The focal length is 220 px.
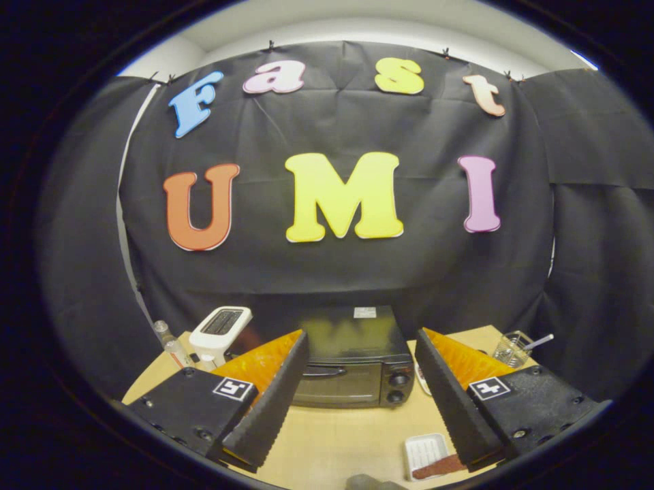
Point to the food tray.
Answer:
[430, 458]

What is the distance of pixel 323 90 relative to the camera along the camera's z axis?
1.890ft

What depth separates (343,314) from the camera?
18.44 inches

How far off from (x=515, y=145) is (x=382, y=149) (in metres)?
0.58

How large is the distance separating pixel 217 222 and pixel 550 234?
4.251ft

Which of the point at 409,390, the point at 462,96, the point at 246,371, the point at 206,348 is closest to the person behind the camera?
the point at 246,371

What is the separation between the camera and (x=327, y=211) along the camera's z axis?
0.64 meters

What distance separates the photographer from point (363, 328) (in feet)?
1.30

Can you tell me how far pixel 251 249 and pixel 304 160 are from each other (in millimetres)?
349

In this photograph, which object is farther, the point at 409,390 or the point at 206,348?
the point at 206,348

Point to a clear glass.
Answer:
[511,348]

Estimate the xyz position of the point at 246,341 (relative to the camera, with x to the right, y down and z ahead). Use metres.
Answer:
(-0.164, 0.208, 0.363)

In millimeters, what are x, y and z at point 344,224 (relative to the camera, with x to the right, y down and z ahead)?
(50, -70, 641)

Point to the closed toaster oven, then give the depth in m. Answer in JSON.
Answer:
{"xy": [348, 364], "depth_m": 0.291}

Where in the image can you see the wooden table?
[331,442]

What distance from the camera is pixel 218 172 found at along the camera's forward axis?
2.072ft

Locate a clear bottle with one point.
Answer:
(170, 346)

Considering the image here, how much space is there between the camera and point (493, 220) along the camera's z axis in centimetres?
57.7

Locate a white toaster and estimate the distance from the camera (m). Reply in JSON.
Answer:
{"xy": [220, 331], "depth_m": 0.437}

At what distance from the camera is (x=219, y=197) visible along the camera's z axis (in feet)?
2.10

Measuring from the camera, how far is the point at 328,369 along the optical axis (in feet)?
0.96

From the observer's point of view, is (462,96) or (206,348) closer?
(206,348)

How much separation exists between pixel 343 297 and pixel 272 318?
0.823ft
